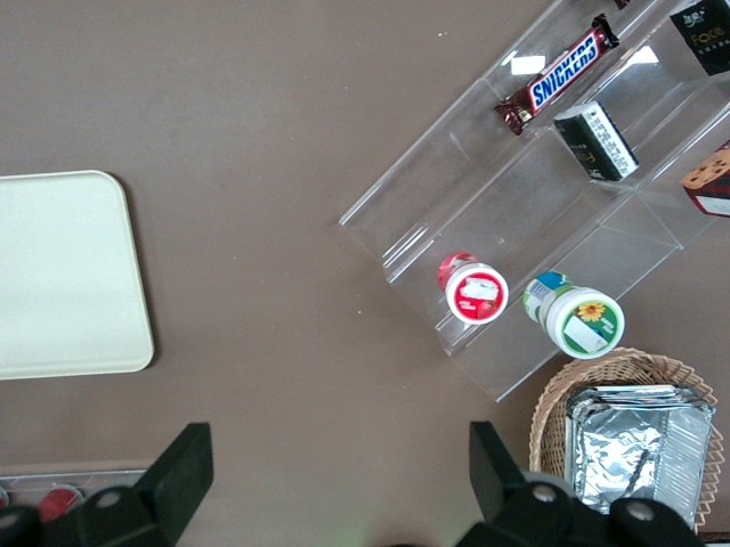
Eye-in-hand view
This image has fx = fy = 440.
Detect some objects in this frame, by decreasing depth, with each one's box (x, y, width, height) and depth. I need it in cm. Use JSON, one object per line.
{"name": "white tray", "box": [0, 171, 154, 208], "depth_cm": 57.6}
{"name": "brown wicker basket", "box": [529, 348, 195, 181], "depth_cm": 57.0}
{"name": "silver foil package", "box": [565, 385, 149, 140], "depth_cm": 56.3}
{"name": "brown candy bar", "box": [495, 14, 124, 120], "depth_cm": 48.3}
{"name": "red white plastic jar", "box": [438, 252, 71, 73], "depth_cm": 39.7}
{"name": "black box", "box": [554, 101, 85, 80], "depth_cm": 39.1}
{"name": "green white plastic jar", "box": [522, 271, 103, 88], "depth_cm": 33.5}

